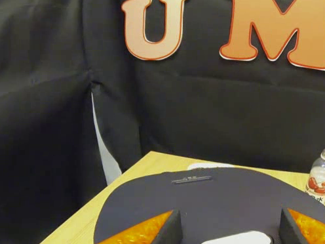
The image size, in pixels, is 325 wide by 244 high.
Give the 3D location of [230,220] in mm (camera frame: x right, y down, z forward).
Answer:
(52, 94, 151)

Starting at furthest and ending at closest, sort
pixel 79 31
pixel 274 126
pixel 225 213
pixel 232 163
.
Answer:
pixel 79 31 > pixel 232 163 > pixel 274 126 > pixel 225 213

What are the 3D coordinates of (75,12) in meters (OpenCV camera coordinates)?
(-0.465, -0.574, 0.815)

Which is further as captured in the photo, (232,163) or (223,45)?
(232,163)

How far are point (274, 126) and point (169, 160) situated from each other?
40.6cm

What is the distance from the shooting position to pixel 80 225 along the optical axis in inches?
17.32

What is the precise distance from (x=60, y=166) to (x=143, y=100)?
491mm

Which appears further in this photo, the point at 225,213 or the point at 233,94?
the point at 233,94

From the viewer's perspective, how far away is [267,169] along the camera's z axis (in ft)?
2.078

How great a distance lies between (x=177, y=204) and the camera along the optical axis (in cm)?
18.9

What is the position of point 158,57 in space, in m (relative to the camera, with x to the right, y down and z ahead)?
(-0.027, -0.266, 0.748)

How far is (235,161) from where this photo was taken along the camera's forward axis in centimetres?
72.0

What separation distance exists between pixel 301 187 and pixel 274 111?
288 mm

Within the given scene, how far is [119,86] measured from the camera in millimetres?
954

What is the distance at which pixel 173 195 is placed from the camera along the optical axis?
0.684 ft

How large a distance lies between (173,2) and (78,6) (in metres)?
0.523

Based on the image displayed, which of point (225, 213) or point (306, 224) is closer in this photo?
point (306, 224)

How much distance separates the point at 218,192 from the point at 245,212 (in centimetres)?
4.6

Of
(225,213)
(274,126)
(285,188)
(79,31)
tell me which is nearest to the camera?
(225,213)

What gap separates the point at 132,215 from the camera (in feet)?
0.583

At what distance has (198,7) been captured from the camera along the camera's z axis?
59.0 cm

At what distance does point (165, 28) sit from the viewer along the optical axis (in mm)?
686

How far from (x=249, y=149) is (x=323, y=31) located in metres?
0.515
